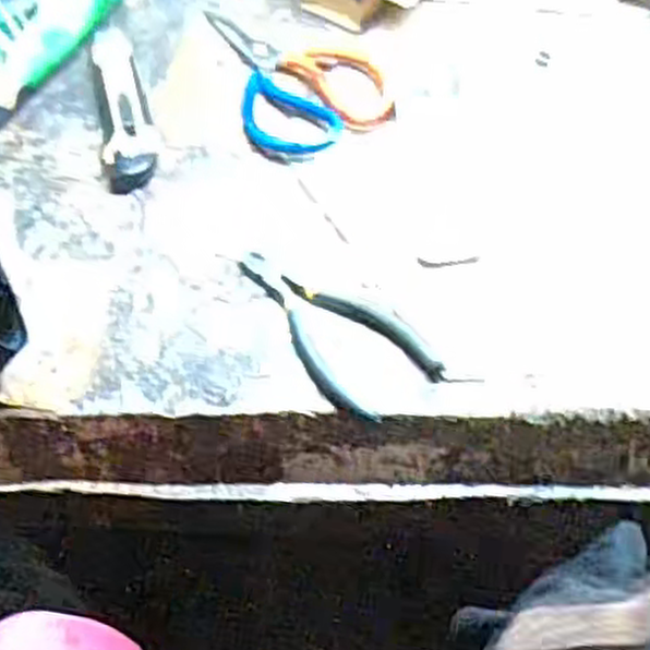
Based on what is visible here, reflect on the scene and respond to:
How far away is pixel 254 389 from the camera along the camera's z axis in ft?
1.752

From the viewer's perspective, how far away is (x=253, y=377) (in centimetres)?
53.8

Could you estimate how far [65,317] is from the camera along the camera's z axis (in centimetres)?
56.8

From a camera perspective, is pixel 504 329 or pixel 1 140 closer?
pixel 504 329

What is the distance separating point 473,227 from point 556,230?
5.5cm

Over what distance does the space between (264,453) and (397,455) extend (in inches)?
3.38

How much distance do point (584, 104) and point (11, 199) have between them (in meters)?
0.412

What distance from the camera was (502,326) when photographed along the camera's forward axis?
56.0cm

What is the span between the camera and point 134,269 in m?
0.591

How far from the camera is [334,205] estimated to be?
2.006 ft

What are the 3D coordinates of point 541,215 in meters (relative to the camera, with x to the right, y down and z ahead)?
(0.145, -0.071, 0.609)

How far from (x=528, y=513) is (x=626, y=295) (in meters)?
0.279

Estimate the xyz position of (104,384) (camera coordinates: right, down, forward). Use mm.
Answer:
(-140, 38, 544)

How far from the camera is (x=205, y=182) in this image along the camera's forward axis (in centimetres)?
63.5

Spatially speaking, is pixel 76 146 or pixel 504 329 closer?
pixel 504 329

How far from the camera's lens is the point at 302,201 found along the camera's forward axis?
616 millimetres

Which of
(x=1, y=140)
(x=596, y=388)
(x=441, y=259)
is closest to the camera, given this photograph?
(x=596, y=388)

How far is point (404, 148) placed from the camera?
636 mm

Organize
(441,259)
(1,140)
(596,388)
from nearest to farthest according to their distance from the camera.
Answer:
1. (596,388)
2. (441,259)
3. (1,140)

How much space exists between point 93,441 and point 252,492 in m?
0.108

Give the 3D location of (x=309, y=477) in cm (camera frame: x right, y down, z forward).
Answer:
(-1.1, 9.9, 55.5)

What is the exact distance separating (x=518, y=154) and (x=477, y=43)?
110 mm

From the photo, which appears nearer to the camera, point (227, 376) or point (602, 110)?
point (227, 376)
